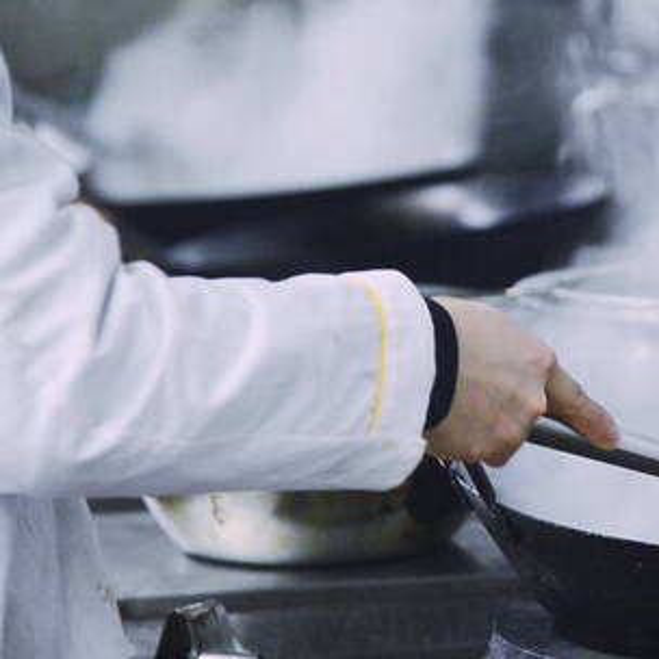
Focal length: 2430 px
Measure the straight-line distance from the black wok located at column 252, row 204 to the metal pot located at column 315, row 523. 3 ft.
